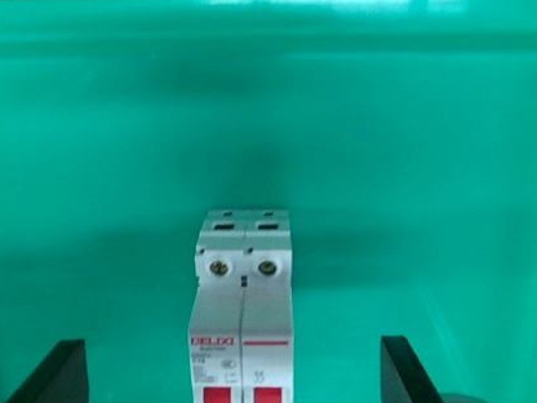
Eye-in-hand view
[INFO] fingertips to the breaker at column 244, row 337: 4 millimeters right, 4 millimeters up, 1 millimeter back.
